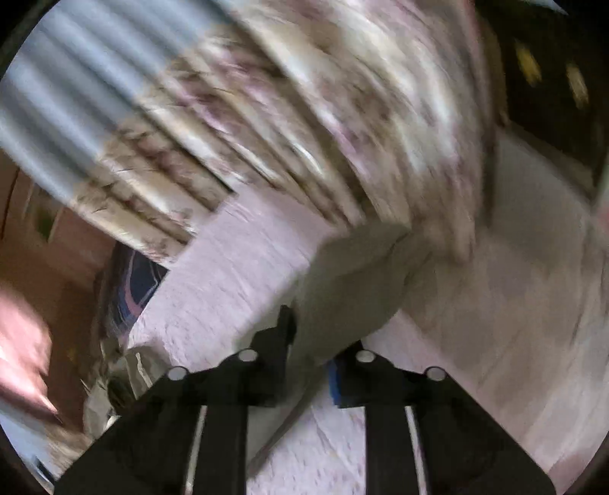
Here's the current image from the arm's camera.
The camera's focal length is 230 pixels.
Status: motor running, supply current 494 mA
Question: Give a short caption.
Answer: Gripper at a grey-green cloth

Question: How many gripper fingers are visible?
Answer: There are two gripper fingers.

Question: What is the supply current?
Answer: 494 mA

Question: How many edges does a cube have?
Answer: Twelve edges

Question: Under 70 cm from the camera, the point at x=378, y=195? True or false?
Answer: True.

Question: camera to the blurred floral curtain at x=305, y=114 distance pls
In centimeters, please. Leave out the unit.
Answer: 34.7

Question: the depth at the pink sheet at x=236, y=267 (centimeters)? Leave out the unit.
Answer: 25.7

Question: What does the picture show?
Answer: A black gripper is holding or reaching for a grey-green cloth on a pale pink patterned surface, beside gathered floral fabric.

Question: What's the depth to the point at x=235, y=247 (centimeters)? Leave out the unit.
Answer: 27.9

